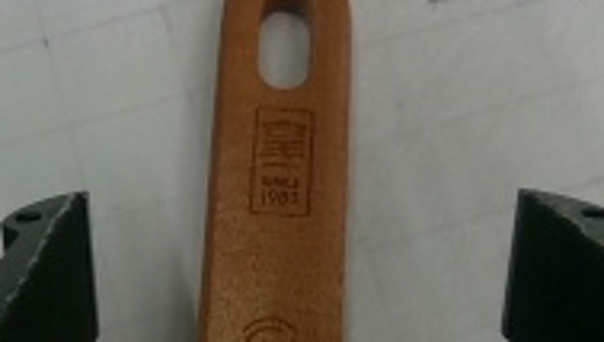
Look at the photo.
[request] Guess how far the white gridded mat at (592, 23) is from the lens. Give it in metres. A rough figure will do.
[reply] The estimated depth of the white gridded mat at (592, 23) from the camera is 0.15 metres.
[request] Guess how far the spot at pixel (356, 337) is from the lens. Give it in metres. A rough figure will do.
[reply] The estimated depth of the spot at pixel (356, 337) from the camera is 0.12 metres.
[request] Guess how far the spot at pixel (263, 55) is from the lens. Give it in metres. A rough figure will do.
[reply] The estimated depth of the spot at pixel (263, 55) from the camera is 0.14 metres.
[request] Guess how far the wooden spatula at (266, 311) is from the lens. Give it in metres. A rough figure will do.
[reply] The estimated depth of the wooden spatula at (266, 311) from the camera is 0.12 metres.
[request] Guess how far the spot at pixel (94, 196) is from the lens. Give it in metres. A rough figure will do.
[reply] The estimated depth of the spot at pixel (94, 196) from the camera is 0.13 metres.
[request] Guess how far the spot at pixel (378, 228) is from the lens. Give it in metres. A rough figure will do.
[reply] The estimated depth of the spot at pixel (378, 228) from the camera is 0.13 metres.
